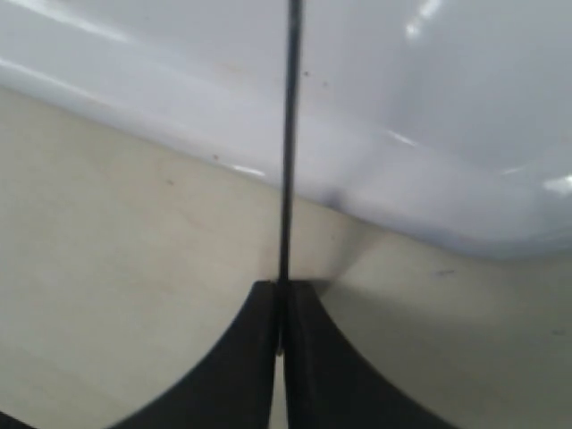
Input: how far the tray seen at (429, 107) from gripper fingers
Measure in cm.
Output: 6.5 cm
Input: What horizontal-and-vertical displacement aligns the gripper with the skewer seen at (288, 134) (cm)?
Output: right by 0.1 cm; up by 5.1 cm
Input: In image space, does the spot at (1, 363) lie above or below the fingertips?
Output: below
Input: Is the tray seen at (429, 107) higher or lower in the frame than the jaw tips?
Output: higher
